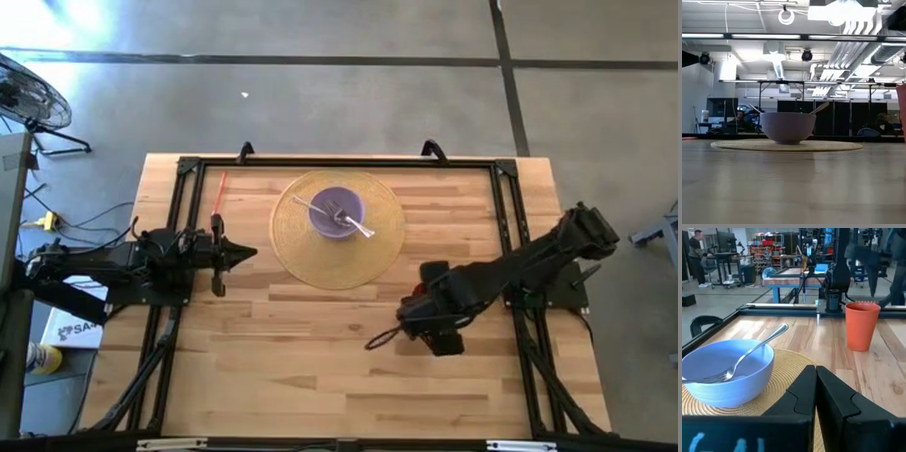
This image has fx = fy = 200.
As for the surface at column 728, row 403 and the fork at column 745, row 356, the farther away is the fork at column 745, row 356.
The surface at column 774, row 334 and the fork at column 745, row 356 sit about 7.1 centimetres from each other.
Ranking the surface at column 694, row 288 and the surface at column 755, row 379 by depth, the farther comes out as the surface at column 694, row 288.
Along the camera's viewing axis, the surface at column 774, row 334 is 40.6 centimetres out.
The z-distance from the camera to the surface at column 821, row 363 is 48.3 centimetres.
